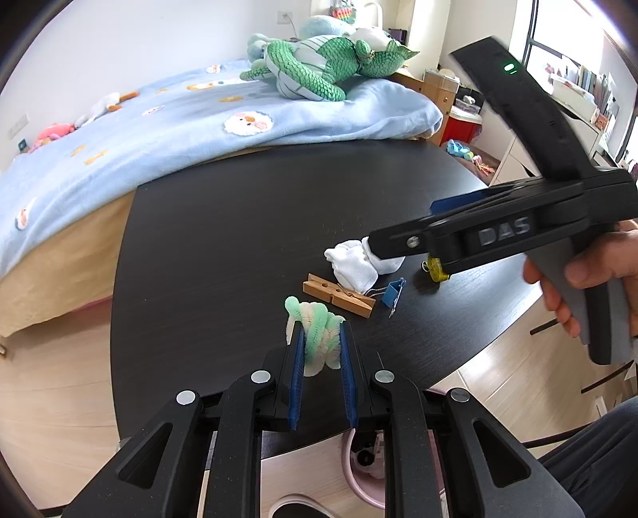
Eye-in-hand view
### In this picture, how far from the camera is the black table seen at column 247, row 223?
256 millimeters

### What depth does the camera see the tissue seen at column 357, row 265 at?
195 millimeters

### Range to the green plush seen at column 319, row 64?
382 millimeters

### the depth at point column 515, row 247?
78 millimeters

